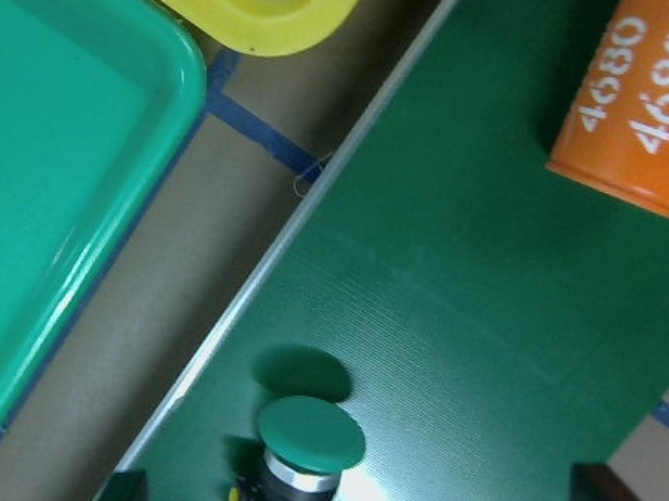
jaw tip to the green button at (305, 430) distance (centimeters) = 9
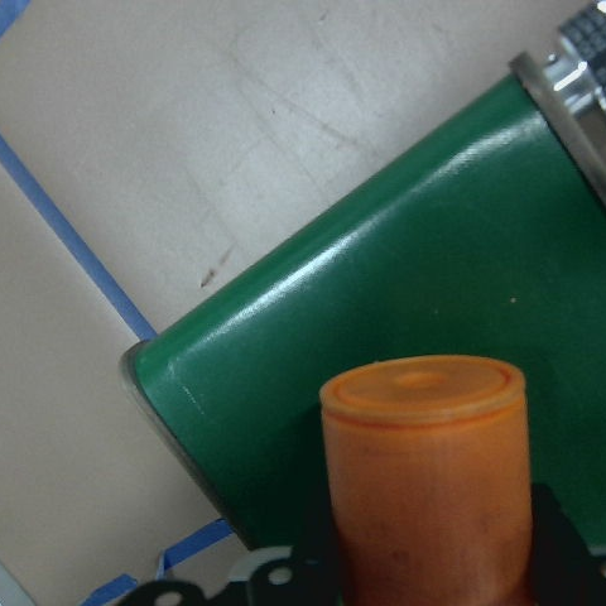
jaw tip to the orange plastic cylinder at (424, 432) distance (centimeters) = 5
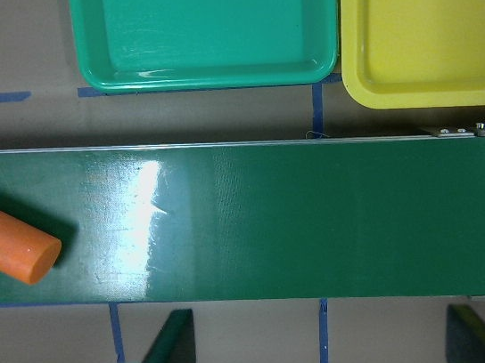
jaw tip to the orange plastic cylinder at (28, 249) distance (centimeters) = 32
